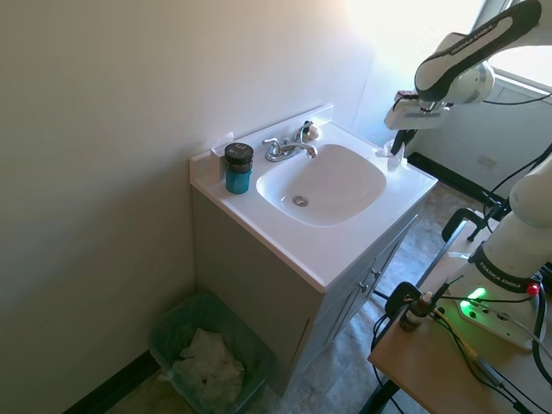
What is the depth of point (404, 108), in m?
0.87
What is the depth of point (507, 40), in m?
0.60
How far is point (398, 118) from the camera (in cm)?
88.9
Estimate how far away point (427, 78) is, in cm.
73.2
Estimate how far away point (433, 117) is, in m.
0.94
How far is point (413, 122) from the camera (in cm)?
92.2
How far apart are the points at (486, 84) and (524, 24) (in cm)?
17.7
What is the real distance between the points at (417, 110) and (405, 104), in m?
0.04
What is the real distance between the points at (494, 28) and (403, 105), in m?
0.27
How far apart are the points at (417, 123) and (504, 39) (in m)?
0.34
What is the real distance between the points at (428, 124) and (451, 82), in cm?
25.5
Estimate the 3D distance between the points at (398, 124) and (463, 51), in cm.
25.7
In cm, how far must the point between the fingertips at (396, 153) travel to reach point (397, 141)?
4.4
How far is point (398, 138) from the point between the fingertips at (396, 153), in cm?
5.5
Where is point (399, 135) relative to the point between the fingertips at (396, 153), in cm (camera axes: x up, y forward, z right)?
4.2, -5.0, -0.8
